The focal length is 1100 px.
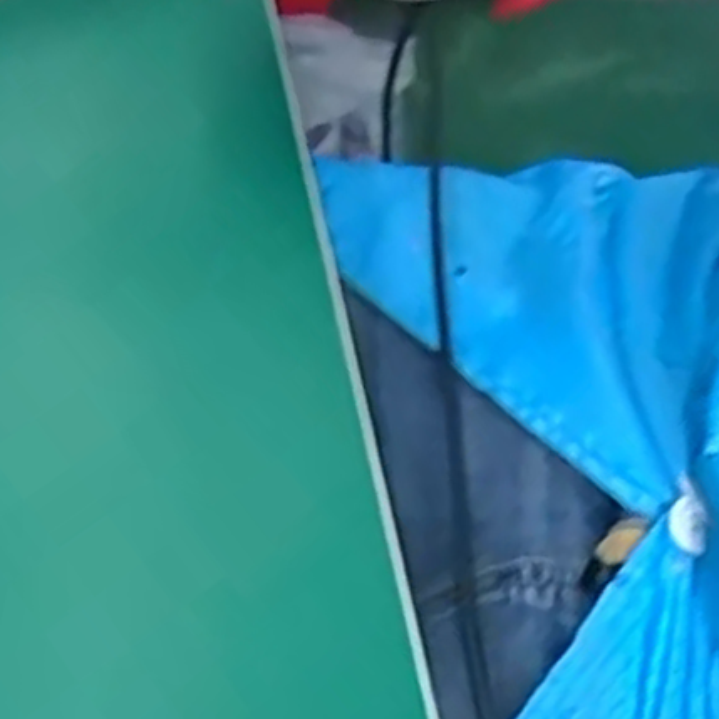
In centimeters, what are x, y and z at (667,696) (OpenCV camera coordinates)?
(9.3, 10.2, 35.5)

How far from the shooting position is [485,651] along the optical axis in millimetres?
401

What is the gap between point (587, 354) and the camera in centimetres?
43.3

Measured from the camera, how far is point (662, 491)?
0.386m

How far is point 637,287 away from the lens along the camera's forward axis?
448 mm

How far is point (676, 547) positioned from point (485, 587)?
2.86 inches

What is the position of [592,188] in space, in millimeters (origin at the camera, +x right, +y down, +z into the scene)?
(107, -80, 518)

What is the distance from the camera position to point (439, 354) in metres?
0.450

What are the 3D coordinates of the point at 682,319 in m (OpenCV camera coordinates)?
(0.119, -0.016, 0.422)

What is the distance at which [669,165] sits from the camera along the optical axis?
1.208m

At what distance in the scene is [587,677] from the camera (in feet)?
1.187

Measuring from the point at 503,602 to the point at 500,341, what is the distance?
103 mm

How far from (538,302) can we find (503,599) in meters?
0.120

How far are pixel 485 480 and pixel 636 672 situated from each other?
0.100 m

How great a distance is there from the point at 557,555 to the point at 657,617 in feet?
0.185

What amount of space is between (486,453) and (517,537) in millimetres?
36

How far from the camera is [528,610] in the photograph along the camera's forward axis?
1.326 feet

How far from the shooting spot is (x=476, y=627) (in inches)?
16.01
